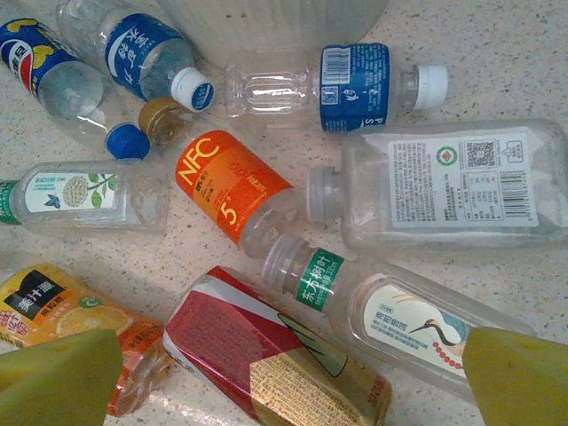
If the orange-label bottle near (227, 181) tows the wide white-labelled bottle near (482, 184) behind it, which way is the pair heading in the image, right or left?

Left.

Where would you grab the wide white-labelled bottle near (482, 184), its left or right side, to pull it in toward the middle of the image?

Left.

